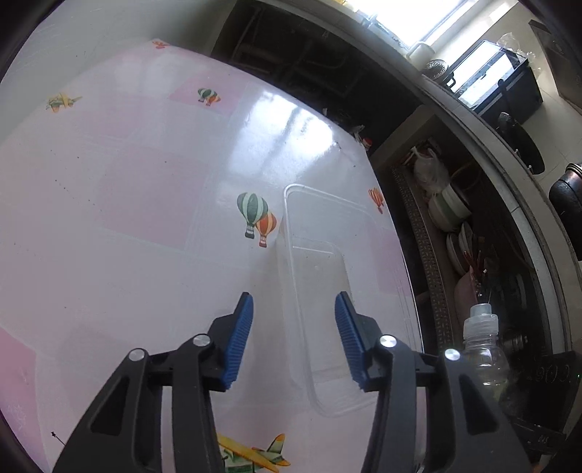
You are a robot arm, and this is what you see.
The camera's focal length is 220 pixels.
Input: Measure how far the spot seen at [127, 218] and the table seen at [127, 199] are from each other. Measure in millimetres.
Output: 17mm.
Input: Pixel [263, 108] is how far from the camera in millimetres?
Output: 301mm.
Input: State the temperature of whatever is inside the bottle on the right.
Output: Can't tell from the photo.
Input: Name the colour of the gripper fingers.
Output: The gripper fingers are black.
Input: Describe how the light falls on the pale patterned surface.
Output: Light reflects off the surface as a bright glare near its far side.
